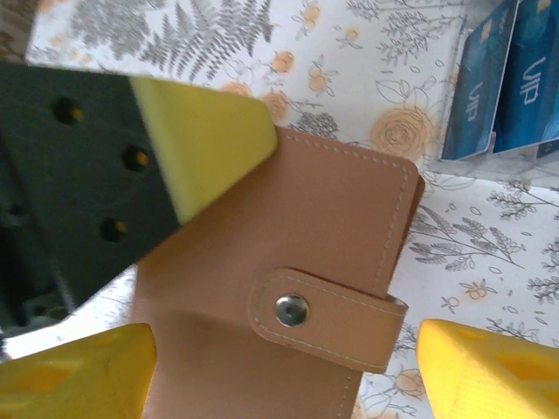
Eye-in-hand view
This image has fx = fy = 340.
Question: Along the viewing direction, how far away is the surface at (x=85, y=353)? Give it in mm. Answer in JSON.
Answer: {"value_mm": 73}

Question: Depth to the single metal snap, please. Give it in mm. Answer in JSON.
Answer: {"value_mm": 102}

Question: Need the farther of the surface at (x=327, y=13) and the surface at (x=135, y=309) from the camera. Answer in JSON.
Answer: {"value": "surface at (x=327, y=13)"}

